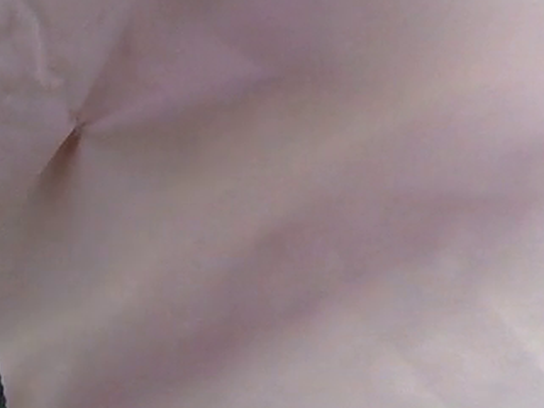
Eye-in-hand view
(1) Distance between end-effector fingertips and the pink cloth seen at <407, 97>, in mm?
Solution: roughly 98 millimetres
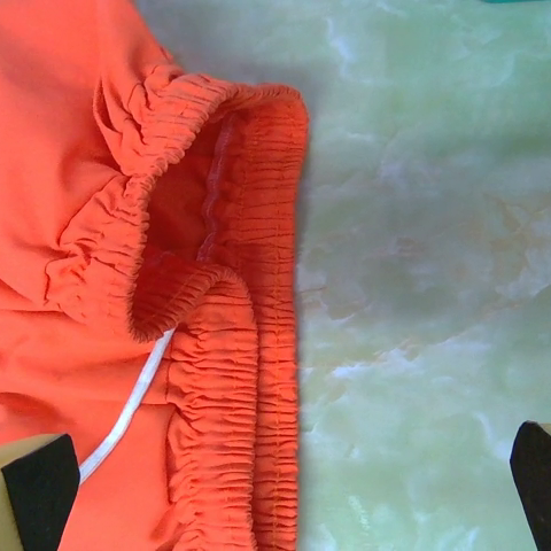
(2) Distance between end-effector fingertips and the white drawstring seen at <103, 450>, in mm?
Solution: roughly 133 millimetres
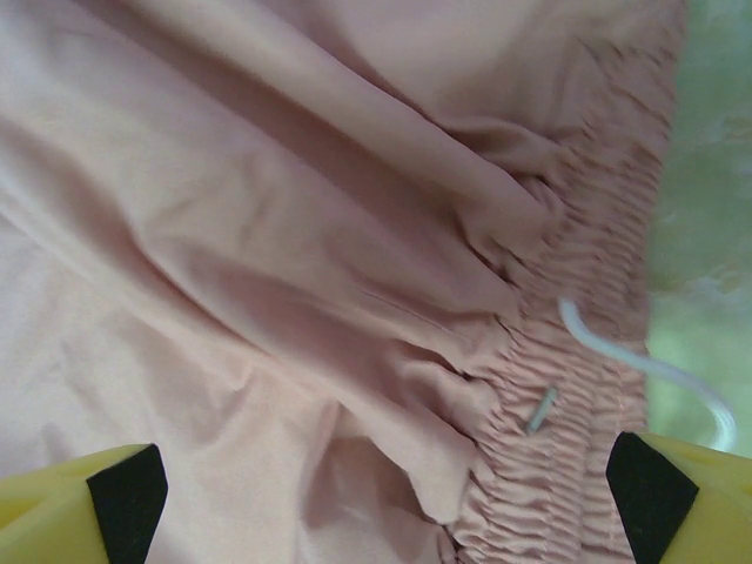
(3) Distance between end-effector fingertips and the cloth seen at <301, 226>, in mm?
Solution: roughly 92 millimetres
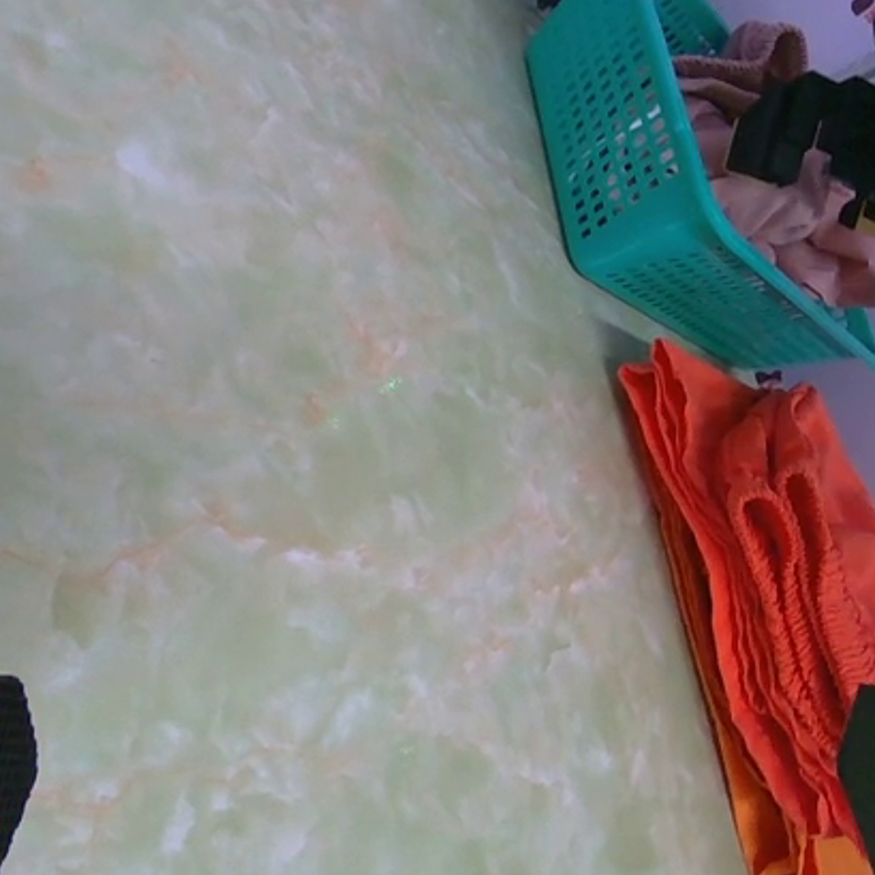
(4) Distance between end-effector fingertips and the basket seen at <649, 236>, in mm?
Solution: roughly 430 millimetres
